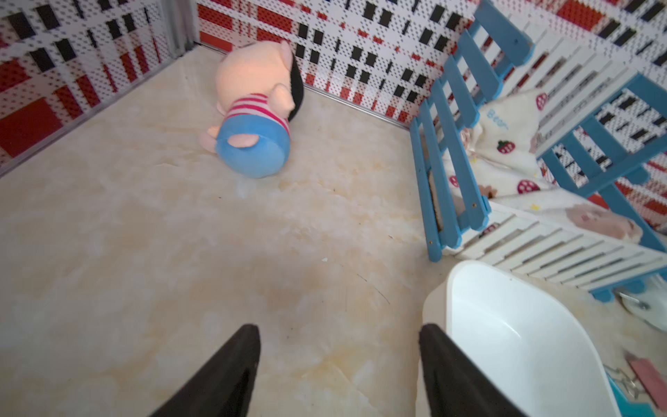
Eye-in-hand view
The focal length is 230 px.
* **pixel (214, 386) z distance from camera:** 6 centimeters
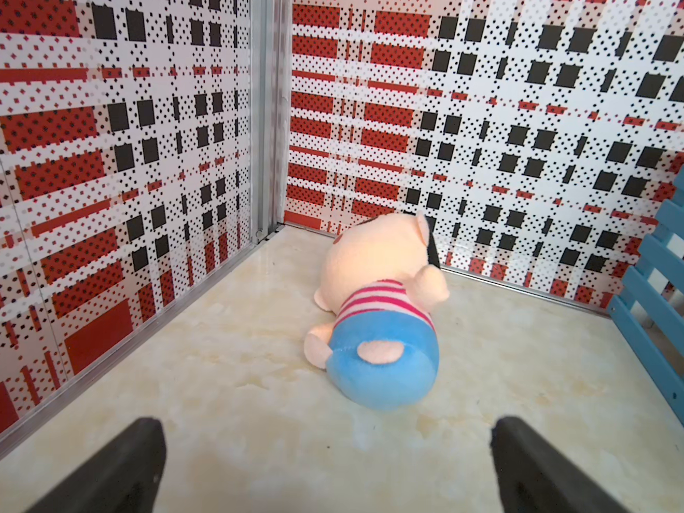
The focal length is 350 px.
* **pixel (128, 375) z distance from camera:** 28 centimeters
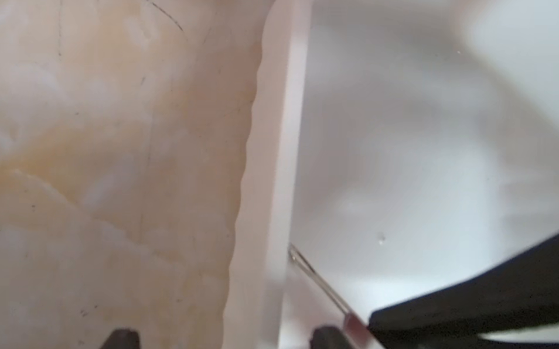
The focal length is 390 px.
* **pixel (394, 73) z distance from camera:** 21 centimeters
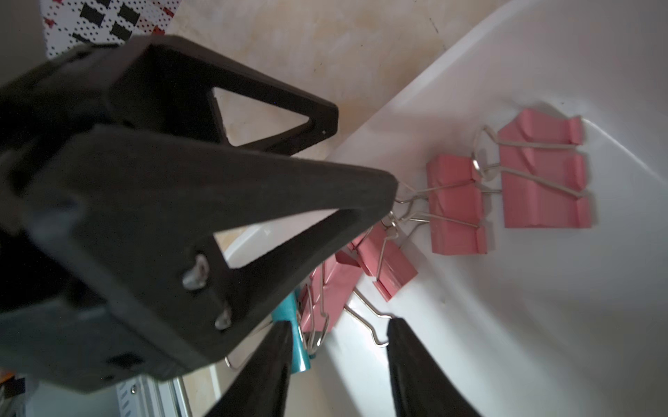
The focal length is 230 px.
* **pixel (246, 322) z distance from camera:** 7 centimeters
